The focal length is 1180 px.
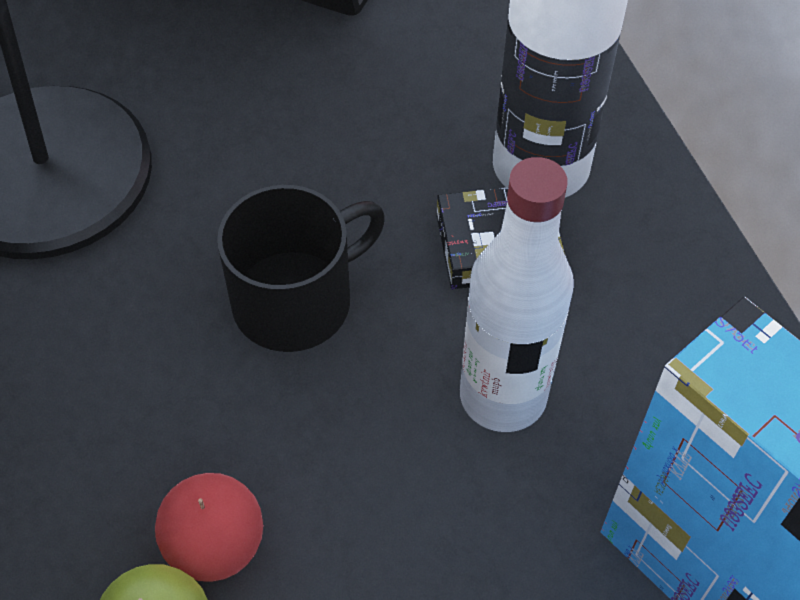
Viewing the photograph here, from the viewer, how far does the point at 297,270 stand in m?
0.855

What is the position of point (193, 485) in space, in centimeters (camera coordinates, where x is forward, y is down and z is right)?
(70.7, 11.1, -12.4)

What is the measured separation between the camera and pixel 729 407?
55.8 cm

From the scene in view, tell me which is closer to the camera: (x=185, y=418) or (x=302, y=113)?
(x=185, y=418)

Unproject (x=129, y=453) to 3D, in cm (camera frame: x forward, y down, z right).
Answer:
(78.0, 10.1, -17.9)

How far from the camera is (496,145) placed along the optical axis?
889 mm

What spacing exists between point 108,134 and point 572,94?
1.171 ft

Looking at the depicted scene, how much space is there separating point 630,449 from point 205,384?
0.290 metres

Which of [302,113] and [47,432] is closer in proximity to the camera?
[47,432]

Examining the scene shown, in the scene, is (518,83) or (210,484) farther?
(518,83)

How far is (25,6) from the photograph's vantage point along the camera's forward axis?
1.006 m

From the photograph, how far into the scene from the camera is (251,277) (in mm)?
852

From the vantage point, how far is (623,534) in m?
0.725

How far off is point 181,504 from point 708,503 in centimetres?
30.2

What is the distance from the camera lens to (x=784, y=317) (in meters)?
0.840

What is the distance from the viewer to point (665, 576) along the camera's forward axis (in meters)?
0.714

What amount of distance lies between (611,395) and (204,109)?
0.396 m

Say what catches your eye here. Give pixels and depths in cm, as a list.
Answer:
- mug (291, 253): 86.3 cm
